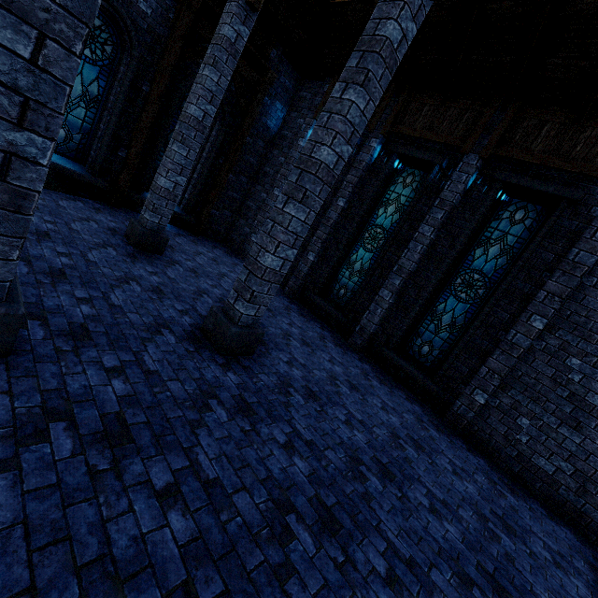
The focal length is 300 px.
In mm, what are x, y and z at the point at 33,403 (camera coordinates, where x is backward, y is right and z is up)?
(-2457, -2184, -856)

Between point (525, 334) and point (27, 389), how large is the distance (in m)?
7.90

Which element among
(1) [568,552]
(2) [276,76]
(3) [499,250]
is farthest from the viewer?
(2) [276,76]

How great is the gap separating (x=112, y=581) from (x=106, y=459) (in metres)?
0.84

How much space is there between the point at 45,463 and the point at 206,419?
140cm

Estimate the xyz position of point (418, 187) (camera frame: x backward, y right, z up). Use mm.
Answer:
(-8539, 3402, 3189)

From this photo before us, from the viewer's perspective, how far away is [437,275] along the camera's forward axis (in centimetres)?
754

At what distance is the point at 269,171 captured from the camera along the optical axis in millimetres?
11797

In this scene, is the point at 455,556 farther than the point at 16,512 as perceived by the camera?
Yes

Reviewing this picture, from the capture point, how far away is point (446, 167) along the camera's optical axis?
7914mm

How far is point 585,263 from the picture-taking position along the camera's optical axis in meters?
5.80

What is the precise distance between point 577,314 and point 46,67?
326 inches

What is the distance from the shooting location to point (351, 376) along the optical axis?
6609 mm

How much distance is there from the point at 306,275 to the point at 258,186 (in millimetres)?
4664

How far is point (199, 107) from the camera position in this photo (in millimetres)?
6328

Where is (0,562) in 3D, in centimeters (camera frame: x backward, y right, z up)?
(-160, -160, -141)

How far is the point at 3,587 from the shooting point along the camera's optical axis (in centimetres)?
153

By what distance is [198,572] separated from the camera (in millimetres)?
1998

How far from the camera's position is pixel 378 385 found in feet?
22.8

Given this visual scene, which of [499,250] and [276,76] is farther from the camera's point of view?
[276,76]

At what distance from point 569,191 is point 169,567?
8678 mm

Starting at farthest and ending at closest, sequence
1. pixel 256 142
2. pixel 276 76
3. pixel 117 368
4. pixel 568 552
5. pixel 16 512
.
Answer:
pixel 256 142
pixel 276 76
pixel 568 552
pixel 117 368
pixel 16 512

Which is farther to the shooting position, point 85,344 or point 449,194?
point 449,194
